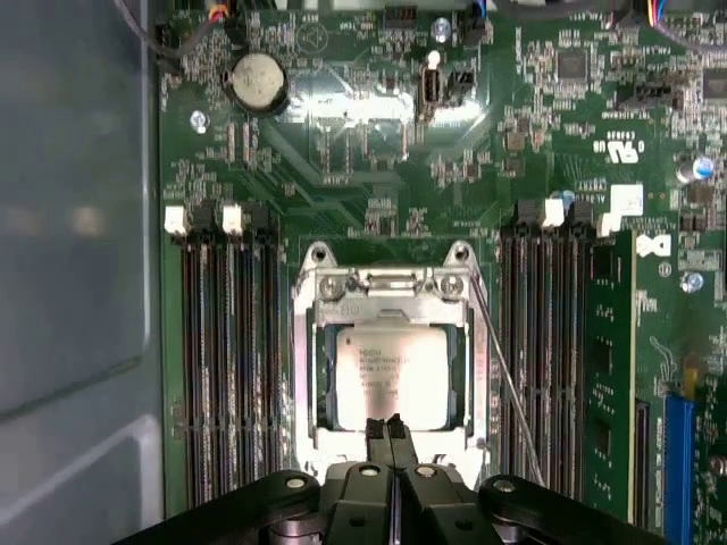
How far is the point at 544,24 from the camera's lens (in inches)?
6.91

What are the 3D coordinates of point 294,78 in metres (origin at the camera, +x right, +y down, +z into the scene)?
(-0.026, -0.079, 0.175)

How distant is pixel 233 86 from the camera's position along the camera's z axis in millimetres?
170

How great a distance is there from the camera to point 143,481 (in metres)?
0.172

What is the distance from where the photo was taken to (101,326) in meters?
0.140

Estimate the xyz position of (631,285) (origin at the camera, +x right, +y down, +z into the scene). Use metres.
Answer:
(0.088, 0.001, 0.146)

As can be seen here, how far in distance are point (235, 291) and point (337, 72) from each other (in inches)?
3.72

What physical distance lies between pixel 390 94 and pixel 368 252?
0.062 meters

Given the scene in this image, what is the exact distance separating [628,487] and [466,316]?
0.256 ft

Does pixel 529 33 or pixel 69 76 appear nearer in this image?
pixel 69 76

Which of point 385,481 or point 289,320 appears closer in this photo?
point 385,481

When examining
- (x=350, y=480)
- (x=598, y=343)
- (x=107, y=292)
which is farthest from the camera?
(x=598, y=343)

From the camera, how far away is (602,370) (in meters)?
0.163

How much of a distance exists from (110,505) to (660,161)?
0.787ft

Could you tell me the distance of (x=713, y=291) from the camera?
0.587ft

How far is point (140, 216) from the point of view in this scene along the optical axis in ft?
0.542

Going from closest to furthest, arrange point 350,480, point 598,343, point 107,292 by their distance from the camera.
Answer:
point 350,480, point 107,292, point 598,343

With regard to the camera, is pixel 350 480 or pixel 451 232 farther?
pixel 451 232

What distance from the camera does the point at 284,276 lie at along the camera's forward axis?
0.177 meters

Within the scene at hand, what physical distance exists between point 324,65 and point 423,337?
0.369 feet

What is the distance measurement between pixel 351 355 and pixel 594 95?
14.0cm

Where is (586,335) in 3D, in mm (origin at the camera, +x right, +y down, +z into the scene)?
(87, 21, 174)

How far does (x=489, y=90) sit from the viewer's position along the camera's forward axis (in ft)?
0.577
